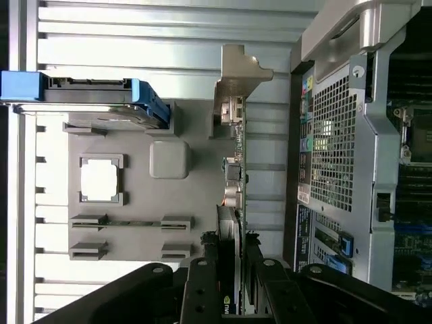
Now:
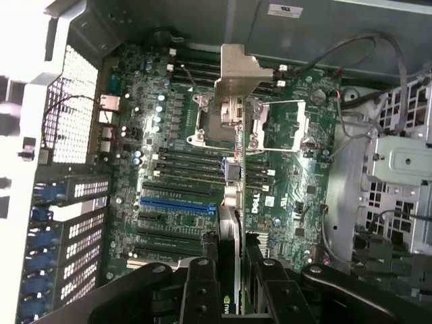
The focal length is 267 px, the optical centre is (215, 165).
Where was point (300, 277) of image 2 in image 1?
on the gripper
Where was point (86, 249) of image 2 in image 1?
hidden
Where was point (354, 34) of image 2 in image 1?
out of view
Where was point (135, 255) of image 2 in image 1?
hidden
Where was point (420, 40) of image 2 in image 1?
out of view
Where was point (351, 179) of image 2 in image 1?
out of view
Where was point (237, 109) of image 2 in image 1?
moved
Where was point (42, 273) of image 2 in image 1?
out of view
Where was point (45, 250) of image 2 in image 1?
hidden
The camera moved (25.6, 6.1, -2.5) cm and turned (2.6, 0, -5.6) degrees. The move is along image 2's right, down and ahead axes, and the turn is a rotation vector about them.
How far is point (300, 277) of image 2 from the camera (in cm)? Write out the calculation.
Match in image 1: it moves with the camera, so can't triangulate
Depth by eye ≈ 10.3 cm
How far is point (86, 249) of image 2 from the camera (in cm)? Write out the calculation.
Match in image 1: hidden, so can't triangulate
Depth by eye ≈ 30.2 cm
